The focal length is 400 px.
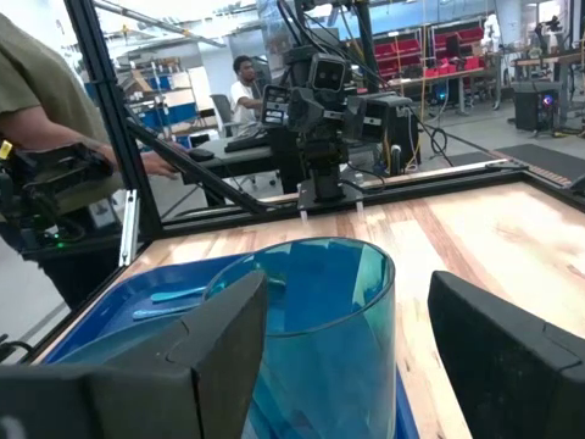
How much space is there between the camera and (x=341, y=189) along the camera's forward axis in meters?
0.777

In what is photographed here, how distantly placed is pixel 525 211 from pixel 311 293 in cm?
52.5

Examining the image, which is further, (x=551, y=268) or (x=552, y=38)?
(x=552, y=38)

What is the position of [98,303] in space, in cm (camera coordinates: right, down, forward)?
(-25.9, 11.2, 54.1)

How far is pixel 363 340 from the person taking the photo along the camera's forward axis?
0.148m

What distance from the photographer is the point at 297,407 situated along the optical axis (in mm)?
147

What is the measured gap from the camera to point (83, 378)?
0.122 ft

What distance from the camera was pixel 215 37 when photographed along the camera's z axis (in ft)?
15.139

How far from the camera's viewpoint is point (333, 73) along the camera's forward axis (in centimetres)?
58.1

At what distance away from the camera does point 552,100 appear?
14.967ft

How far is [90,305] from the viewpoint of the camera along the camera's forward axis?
57.2 cm

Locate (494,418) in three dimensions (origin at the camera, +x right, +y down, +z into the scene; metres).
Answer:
(0.038, 0.038, 0.072)

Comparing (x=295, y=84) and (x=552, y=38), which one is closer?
(x=295, y=84)

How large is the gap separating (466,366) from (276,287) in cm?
14.3

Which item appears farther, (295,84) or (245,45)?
(245,45)

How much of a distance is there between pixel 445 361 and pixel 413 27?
5.114m

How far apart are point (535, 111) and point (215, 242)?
17.162ft
